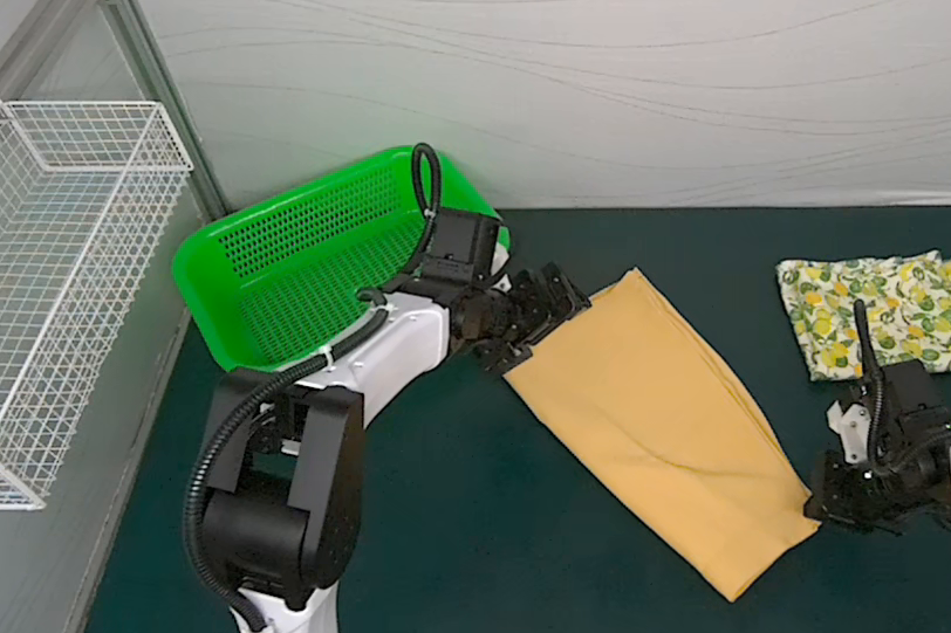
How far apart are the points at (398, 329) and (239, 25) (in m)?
0.580
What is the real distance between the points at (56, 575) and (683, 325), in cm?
74.8
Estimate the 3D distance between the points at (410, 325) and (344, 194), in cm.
55.6
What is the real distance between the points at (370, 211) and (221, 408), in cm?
68.6
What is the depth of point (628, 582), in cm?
90.0
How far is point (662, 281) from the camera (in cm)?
114.8
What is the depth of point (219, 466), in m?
0.501
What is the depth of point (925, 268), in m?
1.144
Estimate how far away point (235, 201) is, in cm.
126.2
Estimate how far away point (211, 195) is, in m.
1.217
